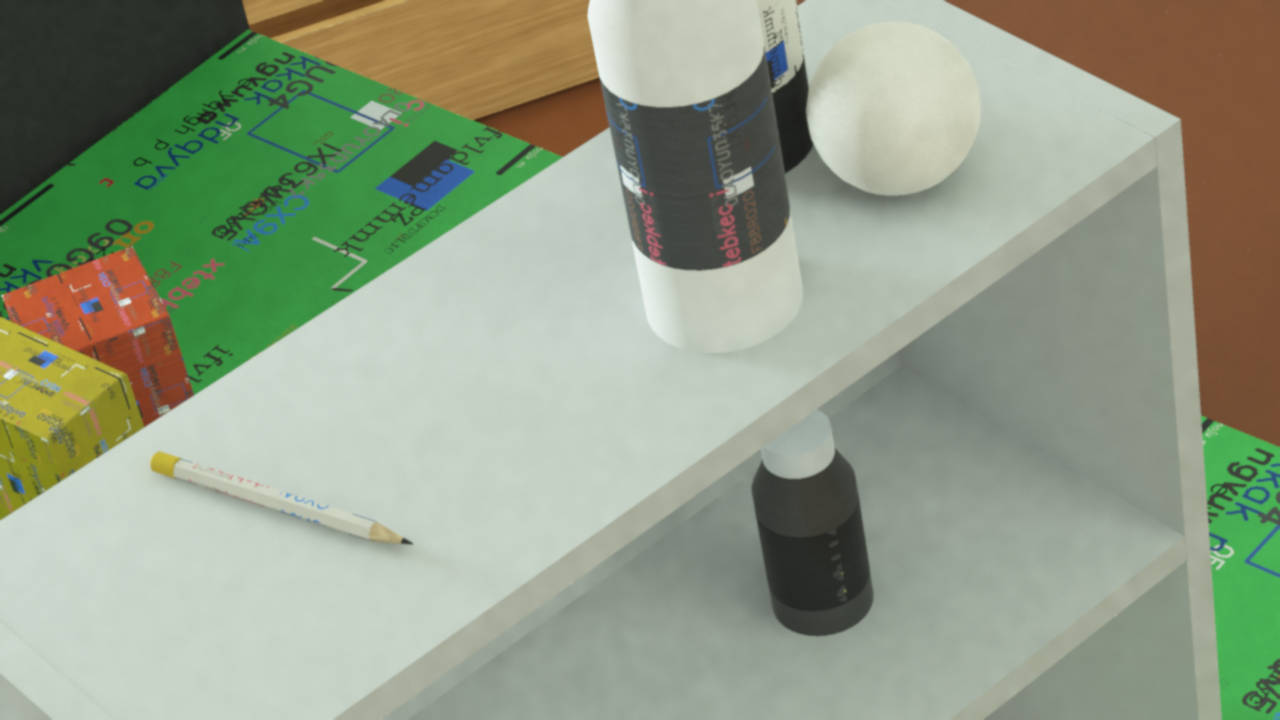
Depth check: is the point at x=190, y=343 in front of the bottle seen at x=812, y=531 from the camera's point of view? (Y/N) N
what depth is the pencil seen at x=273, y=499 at It's 1.31 m away.
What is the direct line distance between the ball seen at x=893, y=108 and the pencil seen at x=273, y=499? About 0.27 m, straight-line.
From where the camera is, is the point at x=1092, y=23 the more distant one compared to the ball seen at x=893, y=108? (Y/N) Y
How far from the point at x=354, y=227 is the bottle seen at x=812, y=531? About 0.74 m apart.
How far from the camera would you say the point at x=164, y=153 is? Roughly 2.26 m.
